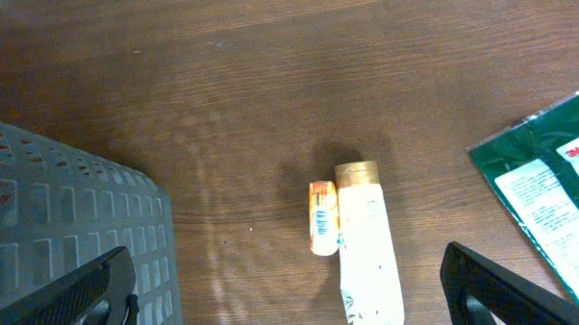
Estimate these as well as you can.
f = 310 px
hand lateral shift for the grey slotted basket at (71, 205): 15.8 cm to the left
fingertip approach offset of the grey slotted basket: 11.4 cm
